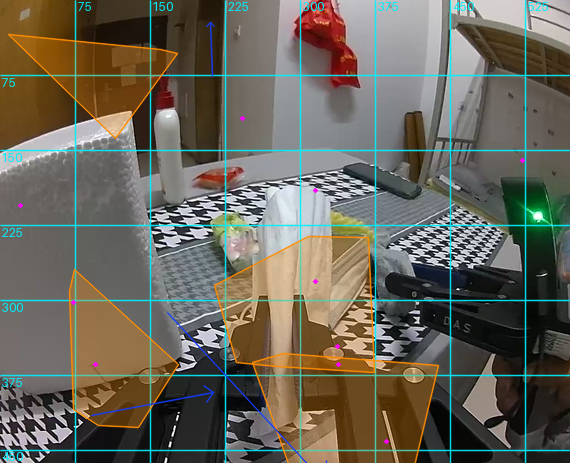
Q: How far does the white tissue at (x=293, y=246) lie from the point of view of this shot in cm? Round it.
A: About 13 cm.
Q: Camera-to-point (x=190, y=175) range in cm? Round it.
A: Depth: 48 cm.
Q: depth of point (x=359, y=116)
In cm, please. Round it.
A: 171 cm from the camera.
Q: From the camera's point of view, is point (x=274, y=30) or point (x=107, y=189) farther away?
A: point (x=274, y=30)
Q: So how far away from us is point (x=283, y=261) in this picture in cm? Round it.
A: Roughly 13 cm from the viewpoint.
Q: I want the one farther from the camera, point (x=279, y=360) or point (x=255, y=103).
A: The farther one is point (x=255, y=103).
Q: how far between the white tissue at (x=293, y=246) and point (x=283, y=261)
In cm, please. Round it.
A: I get 1 cm.
